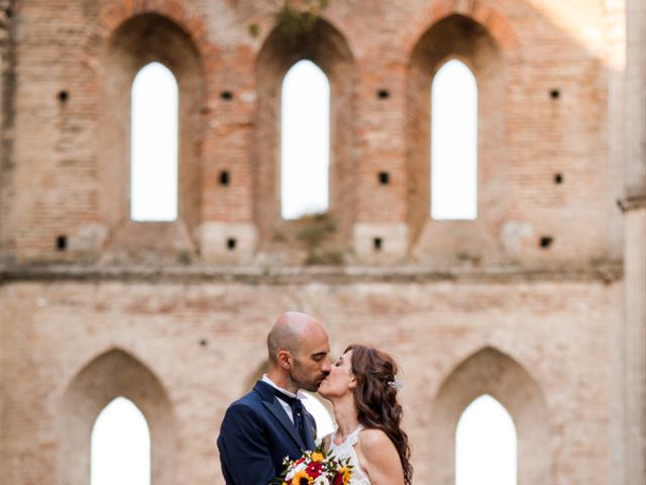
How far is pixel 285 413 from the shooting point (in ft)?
21.3

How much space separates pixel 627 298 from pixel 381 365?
9.77 metres

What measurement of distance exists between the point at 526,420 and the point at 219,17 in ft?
21.5

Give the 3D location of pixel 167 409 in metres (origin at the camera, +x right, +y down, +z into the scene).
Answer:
(-1.99, 2.13, 17.50)

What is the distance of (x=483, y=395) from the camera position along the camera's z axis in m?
17.7

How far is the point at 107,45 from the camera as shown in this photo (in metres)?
18.1

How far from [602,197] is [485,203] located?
152cm

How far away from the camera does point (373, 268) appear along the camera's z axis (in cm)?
1734

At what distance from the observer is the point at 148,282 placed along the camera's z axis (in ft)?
57.0

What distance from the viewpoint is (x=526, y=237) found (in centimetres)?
1759

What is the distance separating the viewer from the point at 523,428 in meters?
17.4

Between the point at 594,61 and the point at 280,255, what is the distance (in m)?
4.77

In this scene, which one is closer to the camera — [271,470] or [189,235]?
[271,470]

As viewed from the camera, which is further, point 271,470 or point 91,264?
point 91,264

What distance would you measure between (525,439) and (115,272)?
5625 mm

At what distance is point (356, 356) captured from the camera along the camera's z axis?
6.49 metres

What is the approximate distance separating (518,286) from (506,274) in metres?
0.21

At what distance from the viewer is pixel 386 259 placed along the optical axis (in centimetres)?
1761

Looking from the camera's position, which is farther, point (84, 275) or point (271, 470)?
point (84, 275)

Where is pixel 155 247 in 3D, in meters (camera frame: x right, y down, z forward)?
(-2.18, 0.06, 17.88)

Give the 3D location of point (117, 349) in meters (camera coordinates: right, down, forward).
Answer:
(-2.60, 1.35, 17.34)
